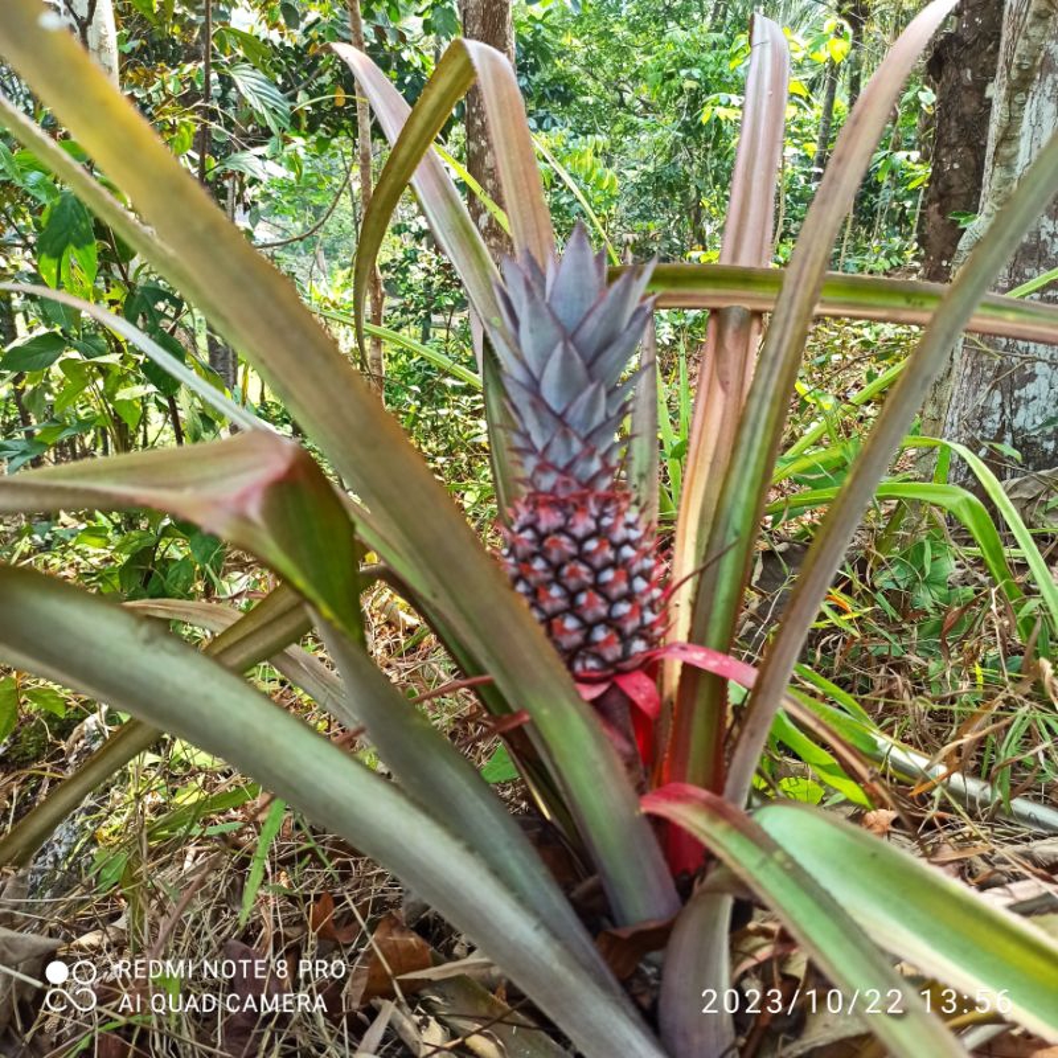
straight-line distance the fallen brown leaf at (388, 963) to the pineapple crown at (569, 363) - 349 mm
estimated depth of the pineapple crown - 546 mm
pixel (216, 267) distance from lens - 380 mm
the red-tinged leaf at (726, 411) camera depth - 614 mm
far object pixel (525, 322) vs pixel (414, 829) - Pixel (525, 322)
